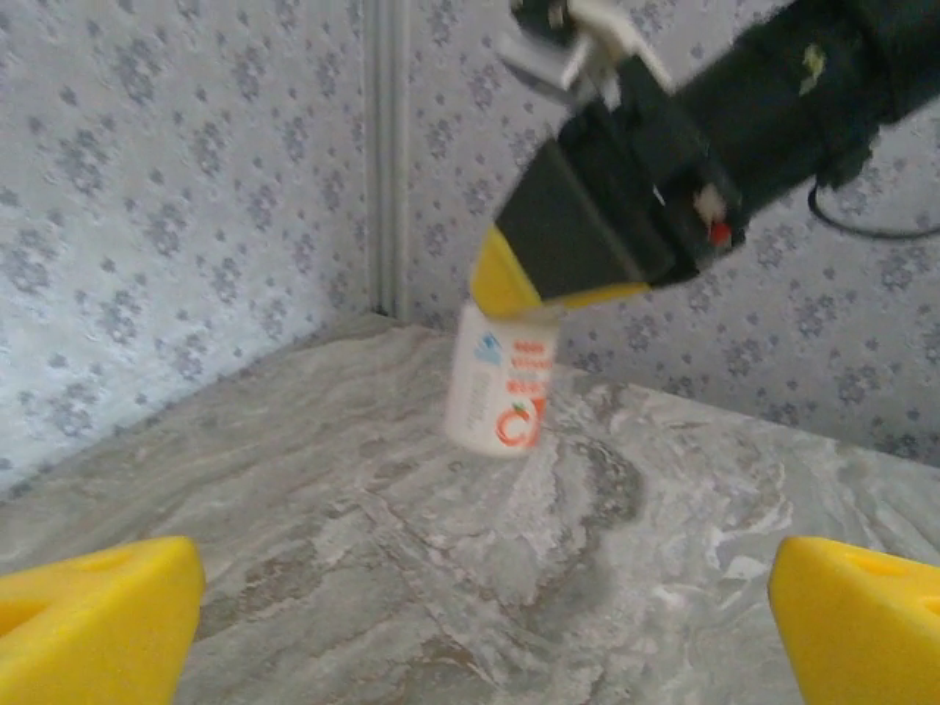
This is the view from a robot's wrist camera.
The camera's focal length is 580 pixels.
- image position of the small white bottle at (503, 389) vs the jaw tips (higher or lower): higher
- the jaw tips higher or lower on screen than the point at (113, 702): higher
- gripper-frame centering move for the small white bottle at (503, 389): 0.8 centimetres to the right, 4.6 centimetres down
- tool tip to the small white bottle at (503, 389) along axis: 14.3 centimetres
